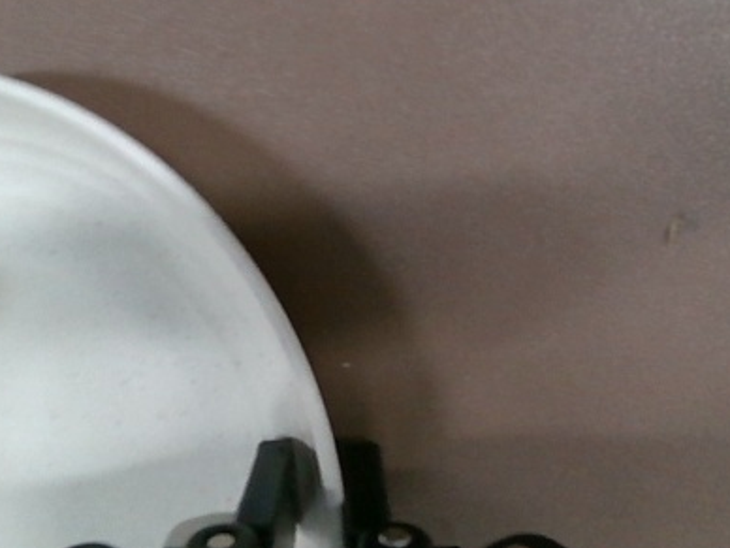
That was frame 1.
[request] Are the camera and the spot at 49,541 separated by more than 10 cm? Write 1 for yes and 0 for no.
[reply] 1
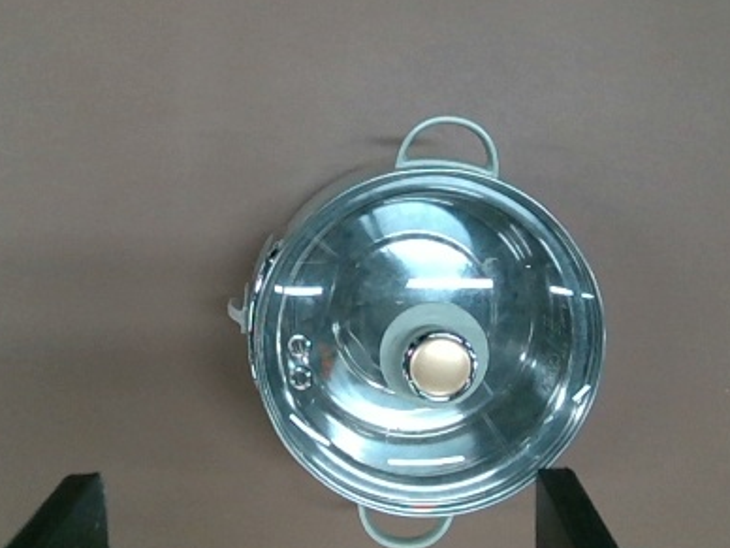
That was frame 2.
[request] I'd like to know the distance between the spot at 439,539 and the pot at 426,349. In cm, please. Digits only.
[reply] 28.4
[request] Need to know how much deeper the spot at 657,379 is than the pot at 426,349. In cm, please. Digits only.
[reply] 19.8
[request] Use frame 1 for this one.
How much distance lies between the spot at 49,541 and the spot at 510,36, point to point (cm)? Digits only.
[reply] 16.2
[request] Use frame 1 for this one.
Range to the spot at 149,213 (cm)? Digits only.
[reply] 16.0
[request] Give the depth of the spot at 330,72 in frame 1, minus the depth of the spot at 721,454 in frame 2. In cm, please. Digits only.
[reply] -51.5
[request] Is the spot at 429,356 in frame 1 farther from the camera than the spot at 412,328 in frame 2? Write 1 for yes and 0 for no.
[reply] 0
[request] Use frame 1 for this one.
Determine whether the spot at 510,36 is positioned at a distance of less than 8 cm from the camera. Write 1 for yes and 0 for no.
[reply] 0
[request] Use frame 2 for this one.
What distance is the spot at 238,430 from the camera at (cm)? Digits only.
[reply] 64.1
